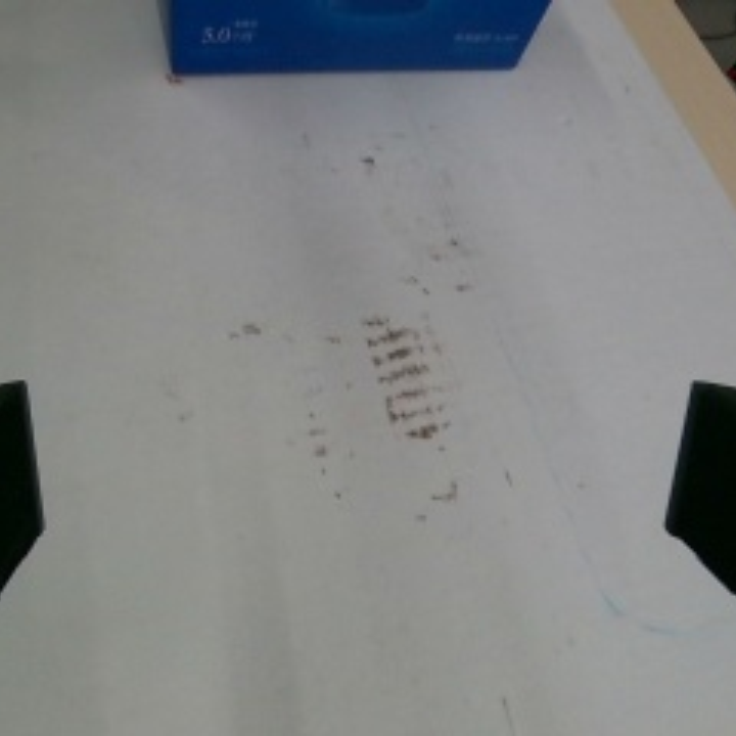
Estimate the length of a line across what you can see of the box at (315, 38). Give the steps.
Physical size ≈ 24.2 cm
Opposite edges: (167, 38), (529, 38)
Size in pixels = 529 − 167 = 362 px
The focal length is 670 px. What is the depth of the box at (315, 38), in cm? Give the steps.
Depth = focal length × physical size / size in pixels = 670 × 24.2 / 362 = 44.8 cm
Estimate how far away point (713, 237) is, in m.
0.427
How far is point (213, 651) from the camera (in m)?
0.280
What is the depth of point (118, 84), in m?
0.418
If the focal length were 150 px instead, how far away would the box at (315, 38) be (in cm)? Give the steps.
Depth = focal length × physical size / size in pixels = 150 × 24.2 / 362 = 10.0 cm
